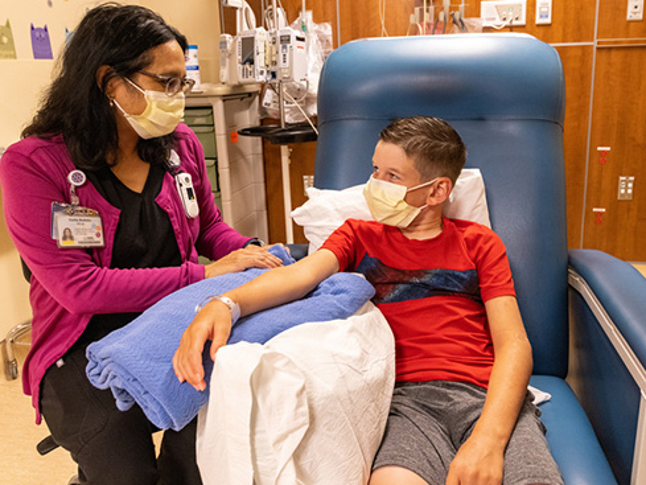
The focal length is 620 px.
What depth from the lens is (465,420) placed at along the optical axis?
3.50ft

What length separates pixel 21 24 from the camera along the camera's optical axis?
8.11 feet

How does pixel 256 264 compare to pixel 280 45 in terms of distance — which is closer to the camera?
pixel 256 264

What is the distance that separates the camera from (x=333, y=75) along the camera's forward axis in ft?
5.11

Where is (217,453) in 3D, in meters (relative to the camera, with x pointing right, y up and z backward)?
(-0.15, -0.31, -0.91)

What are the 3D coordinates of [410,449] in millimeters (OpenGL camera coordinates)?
(141, -334, -999)

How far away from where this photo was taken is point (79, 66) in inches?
49.1

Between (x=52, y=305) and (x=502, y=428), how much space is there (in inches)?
35.0

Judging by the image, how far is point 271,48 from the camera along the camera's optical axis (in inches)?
117

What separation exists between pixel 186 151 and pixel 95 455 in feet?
2.30

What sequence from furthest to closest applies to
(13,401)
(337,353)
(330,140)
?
(13,401) → (330,140) → (337,353)

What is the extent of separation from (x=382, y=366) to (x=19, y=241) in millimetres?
731

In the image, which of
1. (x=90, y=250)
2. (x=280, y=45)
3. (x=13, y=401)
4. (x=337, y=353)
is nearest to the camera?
(x=337, y=353)

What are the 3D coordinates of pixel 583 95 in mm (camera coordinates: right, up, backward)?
(1335, 752, -3153)

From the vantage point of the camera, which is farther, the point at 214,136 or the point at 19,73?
the point at 214,136

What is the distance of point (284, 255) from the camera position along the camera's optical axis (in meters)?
1.37

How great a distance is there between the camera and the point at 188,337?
943 millimetres

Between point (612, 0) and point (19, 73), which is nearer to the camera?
point (19, 73)

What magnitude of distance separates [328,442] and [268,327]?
21 centimetres

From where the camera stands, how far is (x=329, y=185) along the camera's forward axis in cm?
153

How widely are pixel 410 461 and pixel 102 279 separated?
66 cm

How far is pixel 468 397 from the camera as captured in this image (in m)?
1.11

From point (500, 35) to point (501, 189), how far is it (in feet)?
1.30
